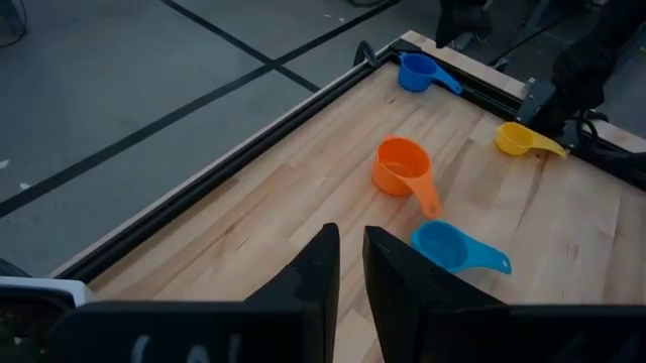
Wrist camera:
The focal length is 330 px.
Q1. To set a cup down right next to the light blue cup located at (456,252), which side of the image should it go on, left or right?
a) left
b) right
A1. b)

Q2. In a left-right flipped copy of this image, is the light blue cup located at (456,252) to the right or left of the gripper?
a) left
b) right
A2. a)

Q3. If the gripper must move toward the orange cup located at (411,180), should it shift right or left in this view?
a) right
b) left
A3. a)

